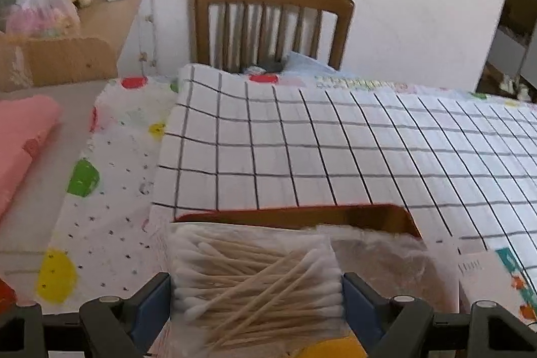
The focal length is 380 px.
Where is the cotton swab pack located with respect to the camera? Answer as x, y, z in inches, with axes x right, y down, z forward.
(-0.1, 1.4, 5.4)

